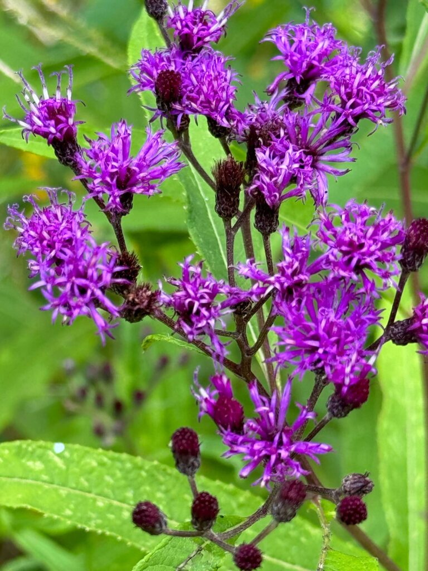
How wide should I open the fingers to get around the purple flower seen at <67, 261>?
(A) 13.2cm
(B) 3.5cm
(C) 6.8cm
(D) 1.8cm
D

How wide should I open the fingers to get around the purple floret seen at <272, 439>?
(A) 3.3cm
(B) 2.1cm
B

What's the real length of the dark maroon flower bud seen at <228, 187>, longest dimension?
1.4cm

